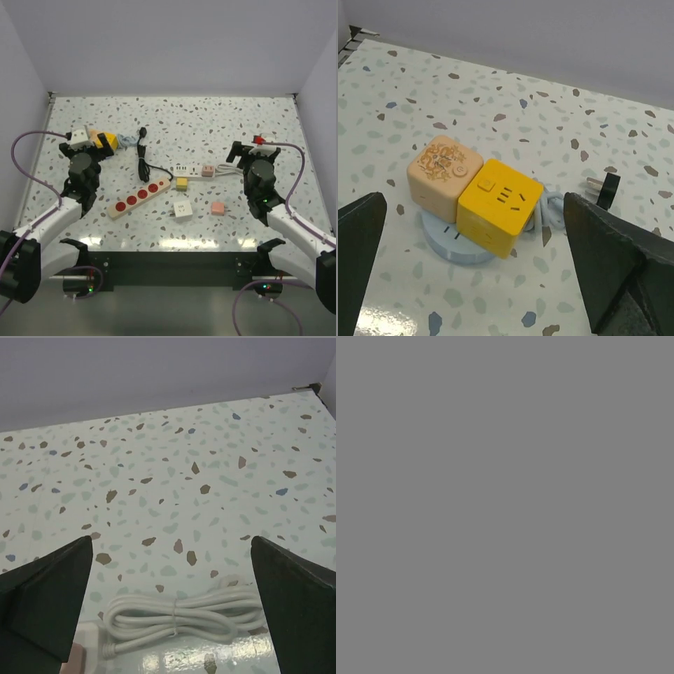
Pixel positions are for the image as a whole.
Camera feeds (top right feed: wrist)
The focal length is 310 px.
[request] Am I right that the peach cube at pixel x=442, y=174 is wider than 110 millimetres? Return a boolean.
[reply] False
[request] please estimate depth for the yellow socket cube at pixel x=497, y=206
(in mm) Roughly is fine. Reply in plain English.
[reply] About 262 millimetres from the camera.
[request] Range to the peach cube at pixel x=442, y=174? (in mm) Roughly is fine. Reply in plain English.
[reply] Estimated at 276 millimetres.
